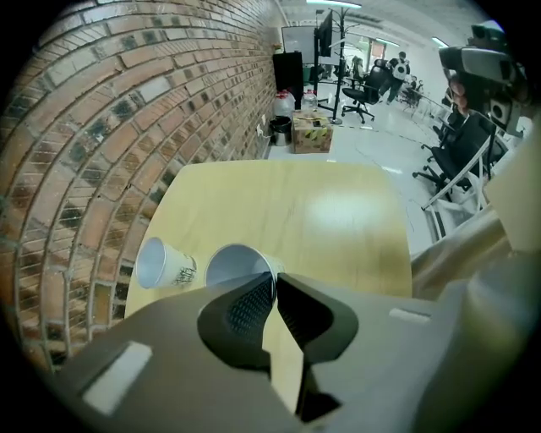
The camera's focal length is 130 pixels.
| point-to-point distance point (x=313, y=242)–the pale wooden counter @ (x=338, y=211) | 8 cm |
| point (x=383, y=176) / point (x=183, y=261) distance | 43 cm |
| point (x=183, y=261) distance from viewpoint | 17 cm |
